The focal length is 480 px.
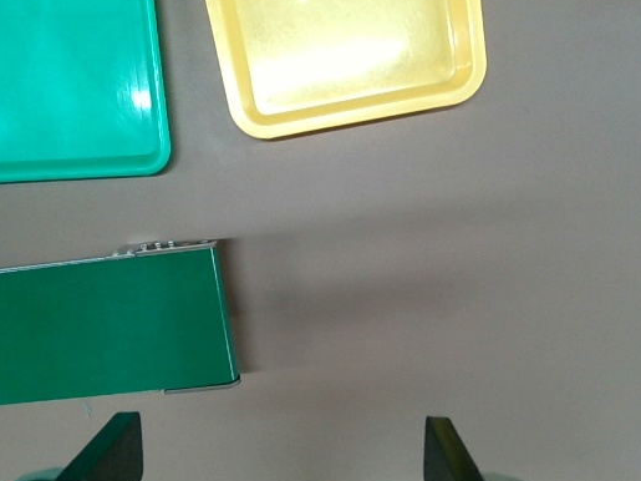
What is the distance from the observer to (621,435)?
1.951 feet

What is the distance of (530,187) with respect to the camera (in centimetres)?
53.6

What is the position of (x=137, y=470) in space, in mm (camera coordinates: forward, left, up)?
(144, 56, -70)

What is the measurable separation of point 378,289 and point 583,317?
0.245 metres

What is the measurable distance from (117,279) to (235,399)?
0.701 ft

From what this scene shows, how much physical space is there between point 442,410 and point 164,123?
467 millimetres

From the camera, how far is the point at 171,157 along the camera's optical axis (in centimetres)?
53.5

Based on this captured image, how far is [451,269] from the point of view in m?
0.556

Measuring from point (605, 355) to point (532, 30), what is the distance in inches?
15.15

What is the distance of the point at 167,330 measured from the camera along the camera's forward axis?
50.3 centimetres

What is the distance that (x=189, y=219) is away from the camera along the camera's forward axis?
0.549 metres

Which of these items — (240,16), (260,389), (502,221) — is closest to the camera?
(240,16)

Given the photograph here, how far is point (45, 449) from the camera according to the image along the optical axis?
0.612 metres

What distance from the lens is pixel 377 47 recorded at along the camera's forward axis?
0.509 m

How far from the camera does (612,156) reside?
52.8 centimetres

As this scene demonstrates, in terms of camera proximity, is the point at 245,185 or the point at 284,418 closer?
the point at 245,185

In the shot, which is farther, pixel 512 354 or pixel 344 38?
pixel 512 354

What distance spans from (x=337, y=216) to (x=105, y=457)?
1.436 feet

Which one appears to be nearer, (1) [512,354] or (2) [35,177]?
(2) [35,177]

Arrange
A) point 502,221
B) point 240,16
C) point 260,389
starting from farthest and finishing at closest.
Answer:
point 260,389
point 502,221
point 240,16

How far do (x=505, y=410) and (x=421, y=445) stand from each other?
11.4 centimetres

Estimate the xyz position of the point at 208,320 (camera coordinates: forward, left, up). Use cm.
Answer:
(50.3, 11.7, -8.4)

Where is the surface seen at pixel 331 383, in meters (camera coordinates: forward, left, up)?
(0.586, -0.014, -0.175)
